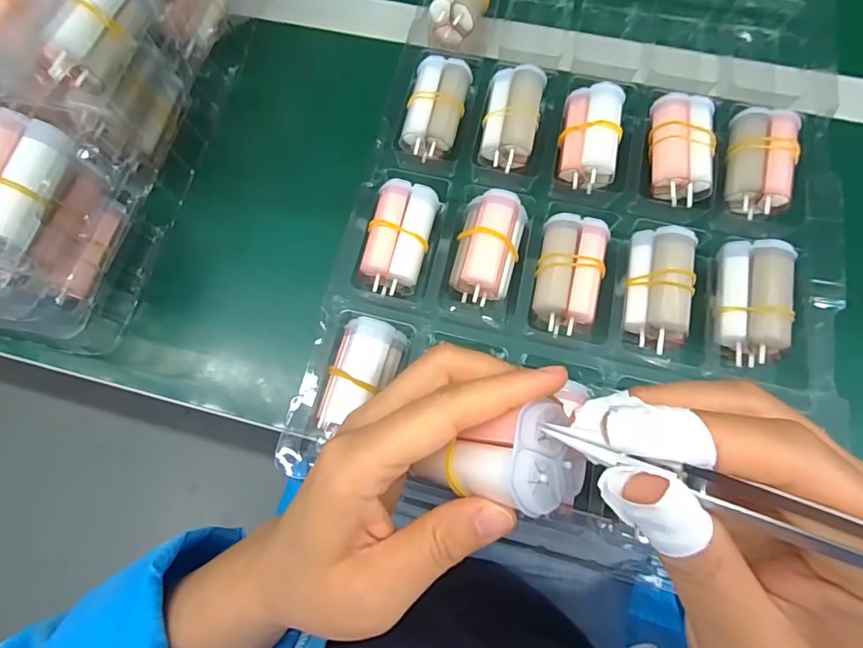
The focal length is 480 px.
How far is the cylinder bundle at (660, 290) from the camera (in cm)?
27.4
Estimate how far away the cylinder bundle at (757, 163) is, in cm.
29.5
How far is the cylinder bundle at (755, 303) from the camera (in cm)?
26.8
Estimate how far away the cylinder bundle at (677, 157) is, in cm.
30.2
